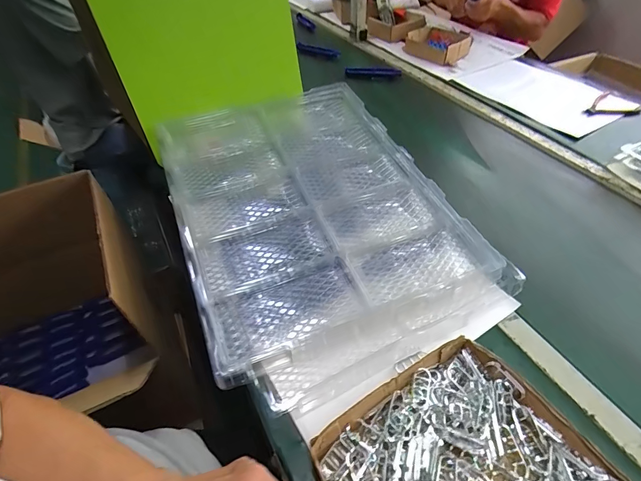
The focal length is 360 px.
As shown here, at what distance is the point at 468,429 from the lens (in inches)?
16.48

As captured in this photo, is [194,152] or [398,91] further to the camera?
[398,91]

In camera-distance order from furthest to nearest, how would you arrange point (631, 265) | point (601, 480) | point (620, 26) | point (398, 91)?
1. point (620, 26)
2. point (398, 91)
3. point (631, 265)
4. point (601, 480)

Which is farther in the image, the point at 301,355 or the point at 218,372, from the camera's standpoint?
the point at 301,355

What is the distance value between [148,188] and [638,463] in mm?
1537

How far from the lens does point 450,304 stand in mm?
518

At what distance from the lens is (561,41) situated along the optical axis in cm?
201.5

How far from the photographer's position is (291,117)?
83.9 centimetres

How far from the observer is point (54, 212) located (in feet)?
2.56

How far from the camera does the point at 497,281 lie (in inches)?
21.89

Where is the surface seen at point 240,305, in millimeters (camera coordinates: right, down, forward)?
(-112, 92, 508)

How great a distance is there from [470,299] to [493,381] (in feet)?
0.40

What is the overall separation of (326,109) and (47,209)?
642mm

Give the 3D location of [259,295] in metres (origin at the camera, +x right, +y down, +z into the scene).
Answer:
(-0.085, 0.078, 0.510)

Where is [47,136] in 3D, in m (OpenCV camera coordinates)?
(-1.279, -0.489, 1.694)

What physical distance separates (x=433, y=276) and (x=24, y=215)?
84.6 centimetres

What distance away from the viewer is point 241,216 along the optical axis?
24.17 inches

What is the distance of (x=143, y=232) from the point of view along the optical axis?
3.637 ft

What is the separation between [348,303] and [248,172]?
0.33 metres

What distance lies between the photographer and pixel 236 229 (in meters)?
0.58

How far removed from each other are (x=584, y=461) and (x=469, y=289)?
230mm

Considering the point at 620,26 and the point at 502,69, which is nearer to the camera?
the point at 502,69

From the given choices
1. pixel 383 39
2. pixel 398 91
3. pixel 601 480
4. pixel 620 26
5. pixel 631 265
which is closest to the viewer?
pixel 601 480
